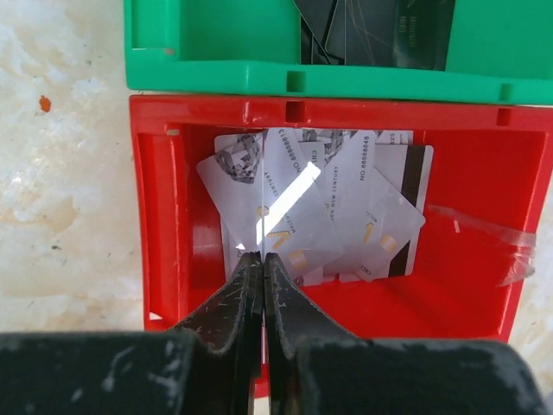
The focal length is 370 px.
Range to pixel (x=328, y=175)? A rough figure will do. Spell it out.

twenty-one centimetres

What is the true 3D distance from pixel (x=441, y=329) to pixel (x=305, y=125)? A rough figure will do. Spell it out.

fourteen centimetres

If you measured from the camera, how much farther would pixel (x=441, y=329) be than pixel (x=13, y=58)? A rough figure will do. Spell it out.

three centimetres

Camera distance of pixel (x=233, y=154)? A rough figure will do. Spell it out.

nineteen centimetres

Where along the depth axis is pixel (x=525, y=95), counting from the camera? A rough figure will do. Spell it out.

fifteen centimetres

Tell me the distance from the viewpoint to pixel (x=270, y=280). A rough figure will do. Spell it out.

eleven centimetres

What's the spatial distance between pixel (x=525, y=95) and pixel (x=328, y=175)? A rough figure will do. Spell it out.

ten centimetres

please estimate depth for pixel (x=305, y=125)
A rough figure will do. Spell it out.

thirteen centimetres

